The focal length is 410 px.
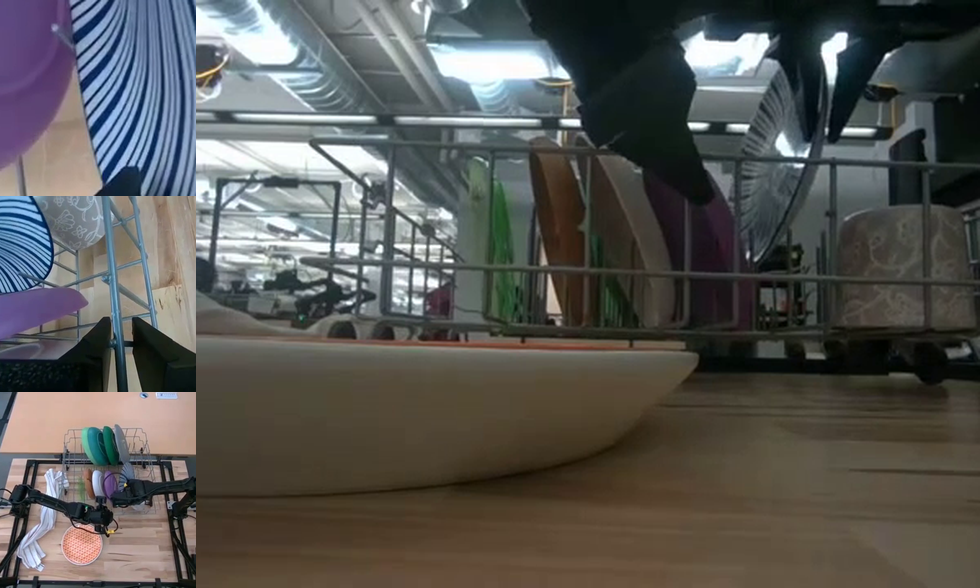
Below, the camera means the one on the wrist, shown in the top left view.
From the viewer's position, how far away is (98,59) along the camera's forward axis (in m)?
0.125

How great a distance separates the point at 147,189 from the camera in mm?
94

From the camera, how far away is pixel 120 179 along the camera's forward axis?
9.1cm

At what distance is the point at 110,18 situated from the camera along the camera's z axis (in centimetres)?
11.8
